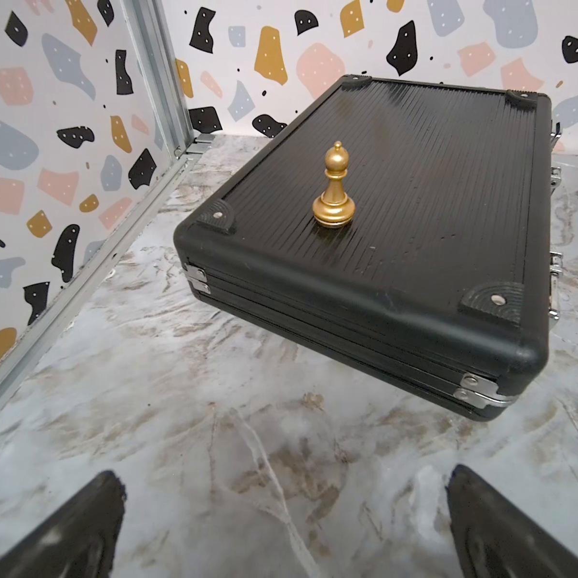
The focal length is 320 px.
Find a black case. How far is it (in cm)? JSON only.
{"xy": [378, 292], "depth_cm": 15.8}
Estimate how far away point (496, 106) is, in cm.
28.6
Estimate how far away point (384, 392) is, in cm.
19.1
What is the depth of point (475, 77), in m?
0.340
